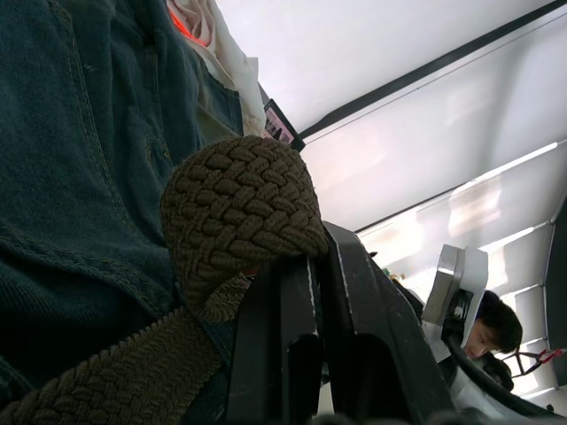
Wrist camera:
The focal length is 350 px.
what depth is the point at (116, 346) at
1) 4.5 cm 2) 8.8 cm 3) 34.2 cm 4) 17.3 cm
2
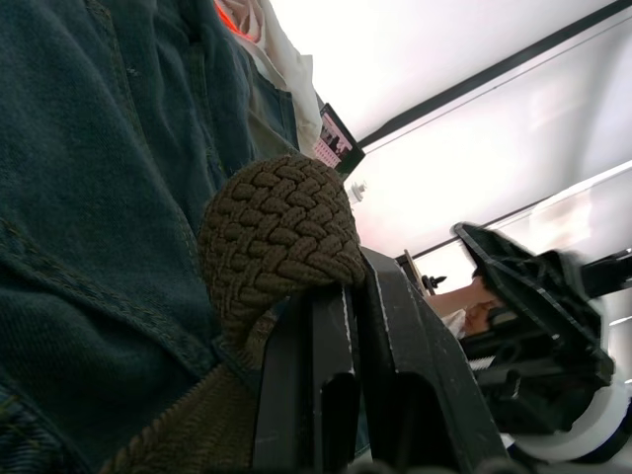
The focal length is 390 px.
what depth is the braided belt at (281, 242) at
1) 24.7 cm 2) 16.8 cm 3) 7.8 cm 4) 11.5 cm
3
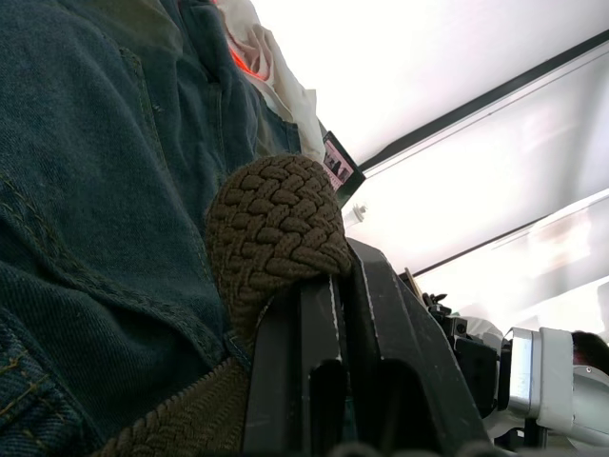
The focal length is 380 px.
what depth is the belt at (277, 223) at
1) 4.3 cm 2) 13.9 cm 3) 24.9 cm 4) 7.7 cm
4
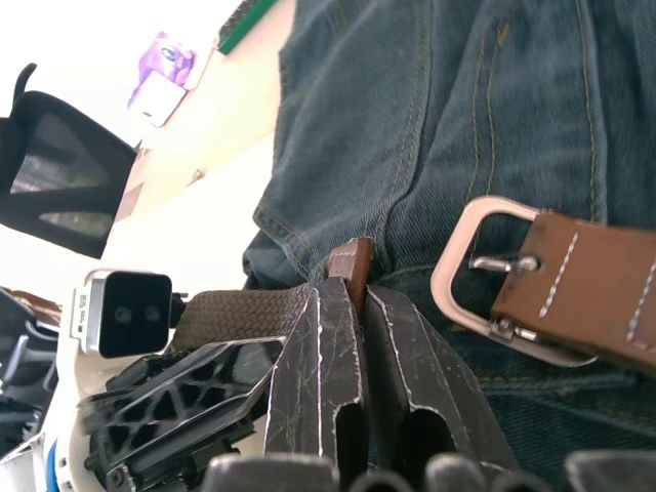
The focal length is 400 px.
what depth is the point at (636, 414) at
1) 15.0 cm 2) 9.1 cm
2
